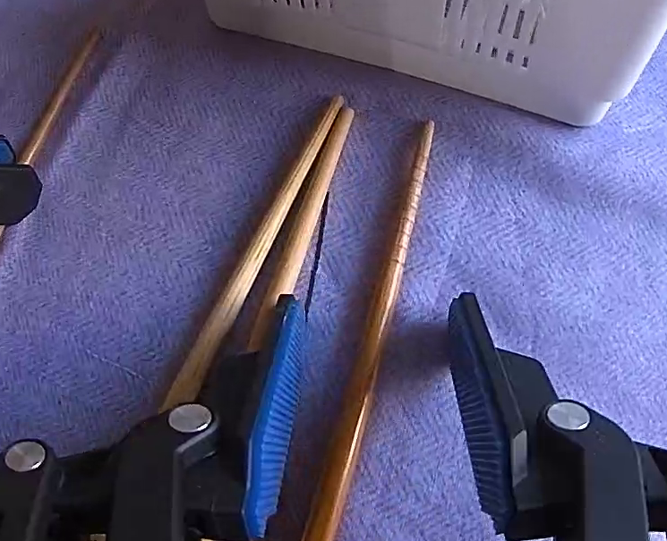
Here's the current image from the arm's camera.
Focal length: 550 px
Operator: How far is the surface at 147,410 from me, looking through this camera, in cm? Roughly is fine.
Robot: 13 cm
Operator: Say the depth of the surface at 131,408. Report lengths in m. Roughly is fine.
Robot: 0.13 m
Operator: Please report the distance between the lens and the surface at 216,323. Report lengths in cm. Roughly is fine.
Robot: 13 cm
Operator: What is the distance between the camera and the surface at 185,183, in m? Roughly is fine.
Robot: 0.15 m
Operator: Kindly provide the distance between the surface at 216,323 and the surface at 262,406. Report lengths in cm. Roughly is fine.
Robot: 5 cm
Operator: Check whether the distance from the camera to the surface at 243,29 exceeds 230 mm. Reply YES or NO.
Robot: NO
